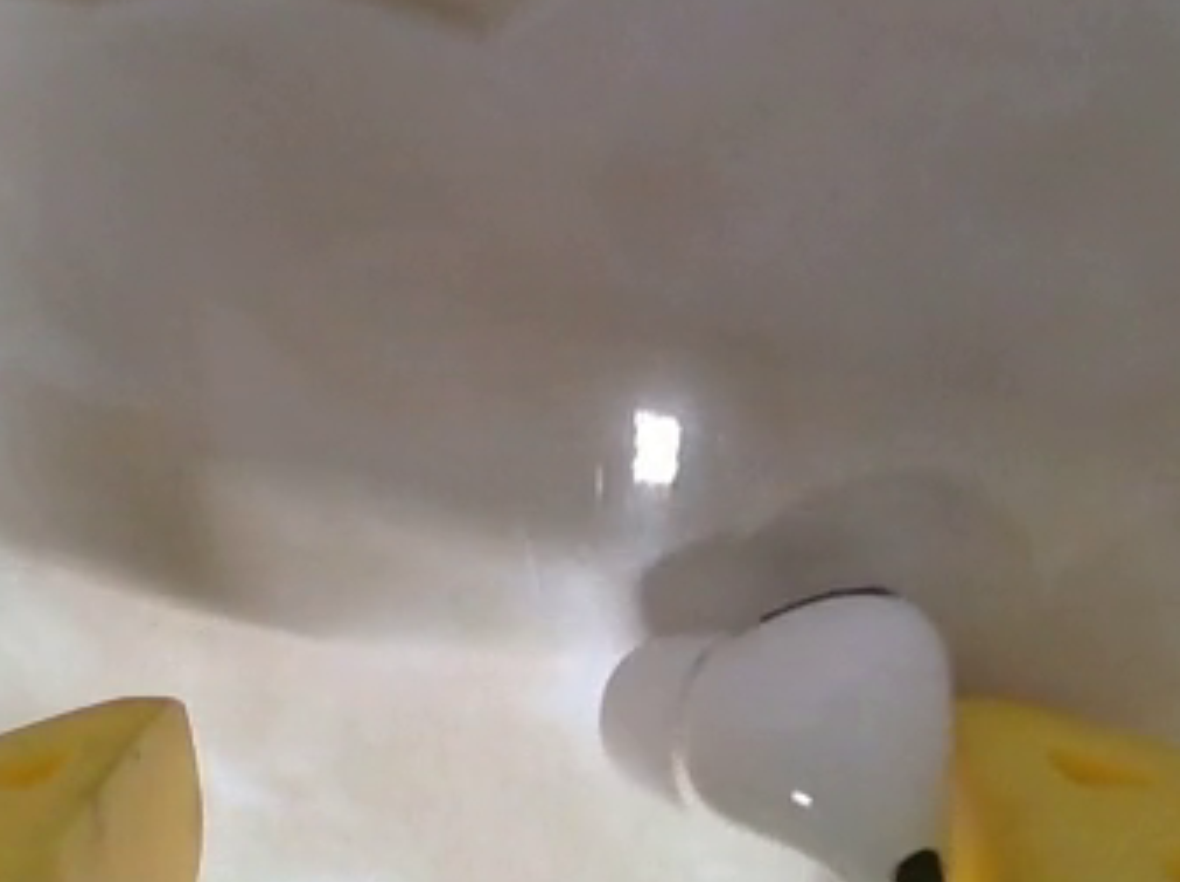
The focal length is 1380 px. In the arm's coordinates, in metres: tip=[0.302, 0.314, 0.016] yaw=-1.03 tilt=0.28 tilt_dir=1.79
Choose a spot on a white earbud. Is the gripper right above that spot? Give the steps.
White earbud: at (803, 722)
Going straight down, the gripper lands at: (583, 701)
Error right in the picture ~ 0.016 m
Error up in the picture ~ 0.010 m
Picture right, in the arm's axes = (cos(yaw), sin(yaw)) = (cos(-1.03), sin(-1.03)) = (0.515, -0.857)
Picture up, in the arm's axes = (-sin(yaw), cos(yaw)) = (0.857, 0.515)
Move = error right * picture right + error up * picture up = 0.016 * (0.515, -0.857) + 0.010 * (0.857, 0.515) = (0.017, -0.009) m
Goal = tip + move = (0.302, 0.314) + (0.017, -0.009) = (0.319, 0.305) m
Distance to move = sqrt(0.017**2 + (-0.009)**2) = 0.019 m
Lined up (within 0.02 m)? 0.019 < 0.02, so yes
